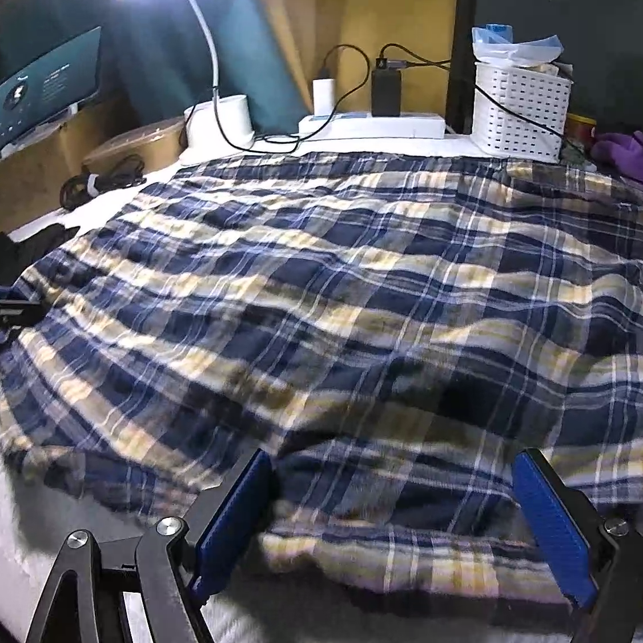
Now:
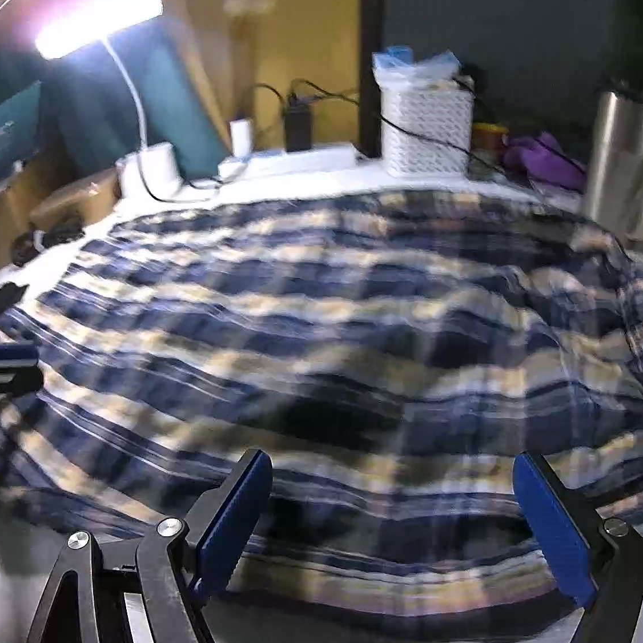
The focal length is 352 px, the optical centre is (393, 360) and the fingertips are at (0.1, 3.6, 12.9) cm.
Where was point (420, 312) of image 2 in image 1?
[563, 292]
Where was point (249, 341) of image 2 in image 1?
[372, 297]
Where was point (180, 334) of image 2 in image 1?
[282, 281]
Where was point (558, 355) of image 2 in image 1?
out of view
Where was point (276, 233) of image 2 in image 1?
[383, 188]
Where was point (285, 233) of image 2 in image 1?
[393, 189]
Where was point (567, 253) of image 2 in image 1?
out of view
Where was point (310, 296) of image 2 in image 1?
[440, 256]
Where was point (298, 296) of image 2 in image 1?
[425, 254]
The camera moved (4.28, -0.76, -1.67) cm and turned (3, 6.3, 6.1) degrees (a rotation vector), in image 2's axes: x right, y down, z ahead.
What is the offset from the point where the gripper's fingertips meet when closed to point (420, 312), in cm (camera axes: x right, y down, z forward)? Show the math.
In image 1: (563, 292)
Lens distortion: too large to triangulate
Depth ≈ 16.1 cm
Right of the camera = (x − centre x) × depth / focal length = (420 − 393) × 16.1 / 352 = 1.2 cm
Down from the camera = (y − centre y) × depth / focal length = (312 − 360) × 16.1 / 352 = -2.2 cm
Offset = (right, down, depth) − fingertips = (1.2, -2.2, 16.1) − (0.1, 3.6, 12.9) = (1.1, -5.8, 3.2) cm
Would closing now pinch that exact spot? no
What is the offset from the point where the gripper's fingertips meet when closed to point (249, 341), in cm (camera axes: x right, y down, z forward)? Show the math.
In image 1: (372, 297)
Lens distortion: too large to triangulate
Depth ≈ 16.1 cm
Right of the camera ≈ -7.0 cm
Down from the camera ≈ -0.9 cm
Offset = (right, down, depth) − fingertips = (-7.0, -0.9, 16.1) − (0.1, 3.6, 12.9) = (-7.1, -4.5, 3.2) cm
Would closing now pinch that exact spot? no
